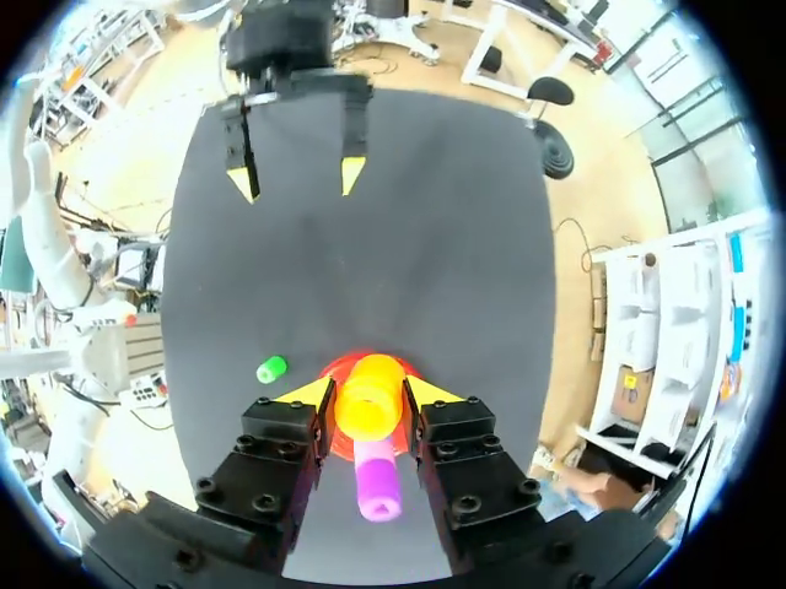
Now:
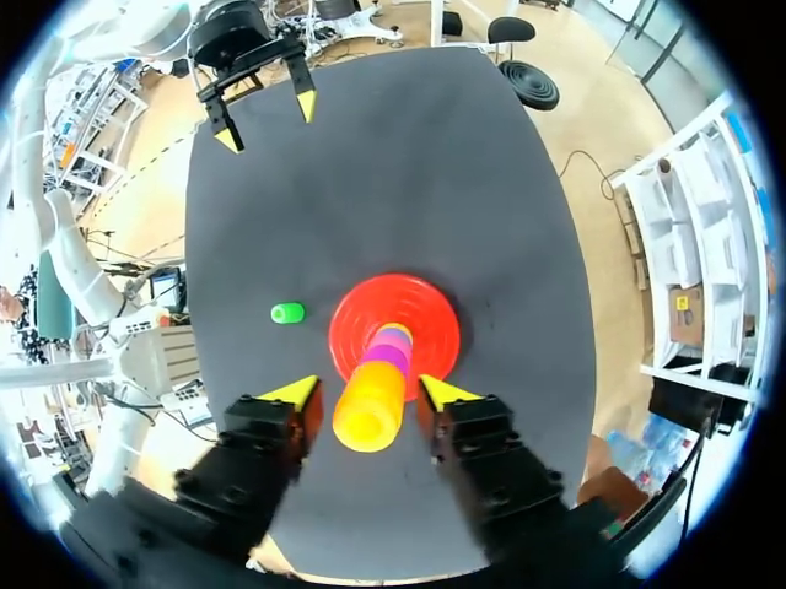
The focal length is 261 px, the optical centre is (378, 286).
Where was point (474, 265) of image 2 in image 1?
[456, 358]
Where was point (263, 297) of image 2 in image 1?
[243, 339]
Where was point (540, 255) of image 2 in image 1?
[517, 357]
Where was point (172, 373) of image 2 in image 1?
[131, 367]
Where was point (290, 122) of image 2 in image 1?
[307, 144]
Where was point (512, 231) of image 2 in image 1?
[499, 331]
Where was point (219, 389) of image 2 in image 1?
[184, 410]
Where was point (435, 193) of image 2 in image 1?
[439, 279]
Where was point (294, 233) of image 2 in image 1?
[286, 283]
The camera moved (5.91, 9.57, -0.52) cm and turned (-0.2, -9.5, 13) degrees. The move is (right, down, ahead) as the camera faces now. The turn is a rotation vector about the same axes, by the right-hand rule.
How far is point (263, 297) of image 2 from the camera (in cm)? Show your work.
In image 1: (243, 339)
Lens distortion: too large to triangulate
Depth ~ 37.2 cm
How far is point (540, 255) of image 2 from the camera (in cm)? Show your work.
In image 1: (517, 357)
Lens distortion: too large to triangulate
Depth ~ 31.9 cm
